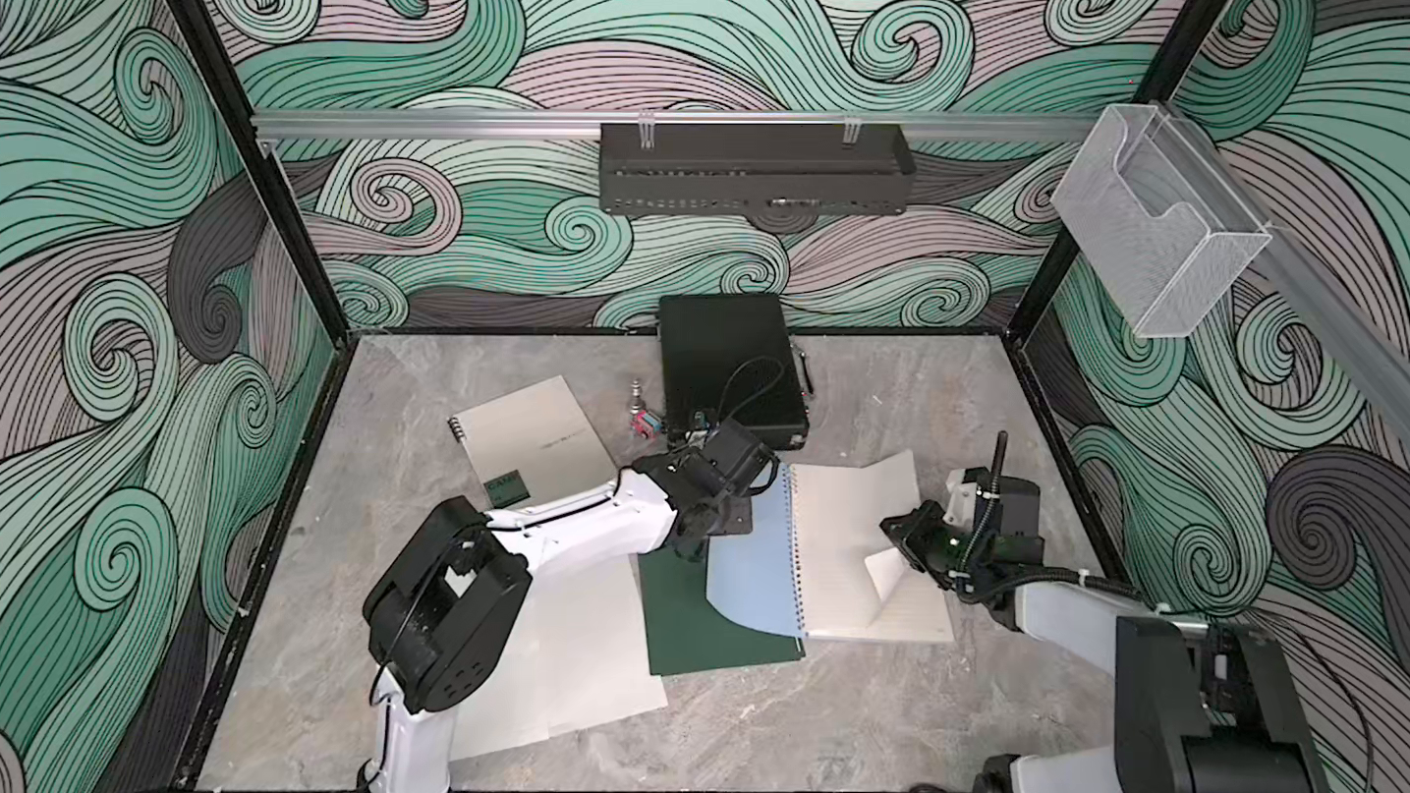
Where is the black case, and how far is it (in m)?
(710, 342), 1.166 m
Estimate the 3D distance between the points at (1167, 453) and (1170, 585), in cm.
17.1
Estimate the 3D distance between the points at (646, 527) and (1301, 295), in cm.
69.1
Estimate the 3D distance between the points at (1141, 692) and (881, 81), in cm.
77.3
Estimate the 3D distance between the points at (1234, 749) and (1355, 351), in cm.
44.7
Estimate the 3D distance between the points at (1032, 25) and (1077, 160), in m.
0.190
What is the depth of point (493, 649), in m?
0.504
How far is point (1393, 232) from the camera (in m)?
0.650
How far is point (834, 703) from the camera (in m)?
0.845
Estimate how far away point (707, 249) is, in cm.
114.8
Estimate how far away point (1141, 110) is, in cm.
91.8
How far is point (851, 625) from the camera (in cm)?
88.5
